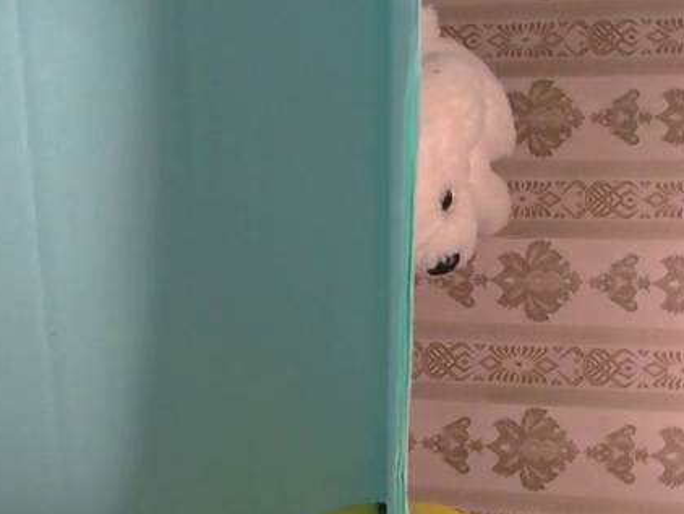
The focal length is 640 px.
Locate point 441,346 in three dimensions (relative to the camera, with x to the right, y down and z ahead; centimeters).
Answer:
(8.6, 7.7, 53.9)

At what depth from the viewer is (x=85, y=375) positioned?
11.4cm

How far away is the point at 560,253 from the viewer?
0.529 meters

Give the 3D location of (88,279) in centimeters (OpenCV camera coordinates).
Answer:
(-4.5, 0.4, 11.4)

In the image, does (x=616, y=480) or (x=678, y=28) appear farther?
(x=678, y=28)

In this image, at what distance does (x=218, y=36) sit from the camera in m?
0.107

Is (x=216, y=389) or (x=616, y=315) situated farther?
(x=616, y=315)

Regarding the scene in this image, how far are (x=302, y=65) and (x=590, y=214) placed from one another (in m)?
0.478

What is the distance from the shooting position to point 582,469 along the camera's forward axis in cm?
50.3

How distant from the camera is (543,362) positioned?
1.707ft

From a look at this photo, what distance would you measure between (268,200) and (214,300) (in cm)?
2.0

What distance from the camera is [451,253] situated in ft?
1.184

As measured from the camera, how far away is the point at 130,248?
0.113 meters

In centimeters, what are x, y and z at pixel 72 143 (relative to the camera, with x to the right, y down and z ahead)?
(-4.7, -2.0, 11.4)

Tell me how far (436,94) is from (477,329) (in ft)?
0.824

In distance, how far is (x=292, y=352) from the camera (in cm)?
10.4

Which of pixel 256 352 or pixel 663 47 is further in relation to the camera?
pixel 663 47

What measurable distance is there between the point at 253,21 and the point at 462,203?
10.91 inches

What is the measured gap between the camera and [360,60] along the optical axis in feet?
0.329

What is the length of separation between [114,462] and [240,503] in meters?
0.026

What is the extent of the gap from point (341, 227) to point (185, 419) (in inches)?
1.70

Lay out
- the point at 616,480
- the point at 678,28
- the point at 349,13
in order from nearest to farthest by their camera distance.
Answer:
the point at 349,13
the point at 616,480
the point at 678,28

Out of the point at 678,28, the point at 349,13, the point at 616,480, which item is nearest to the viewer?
the point at 349,13
